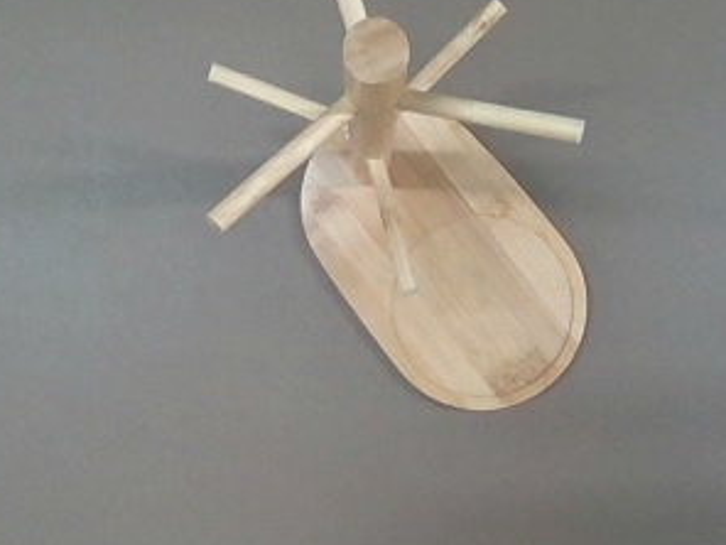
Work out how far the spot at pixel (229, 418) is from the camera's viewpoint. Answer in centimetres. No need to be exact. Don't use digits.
sixty-three centimetres
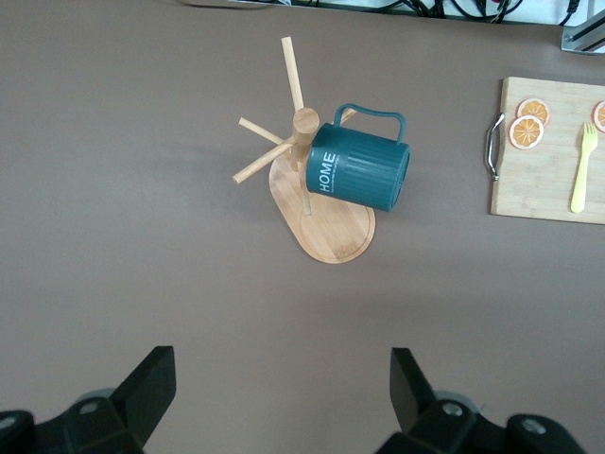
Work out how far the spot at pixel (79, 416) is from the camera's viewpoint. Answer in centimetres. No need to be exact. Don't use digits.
ten centimetres
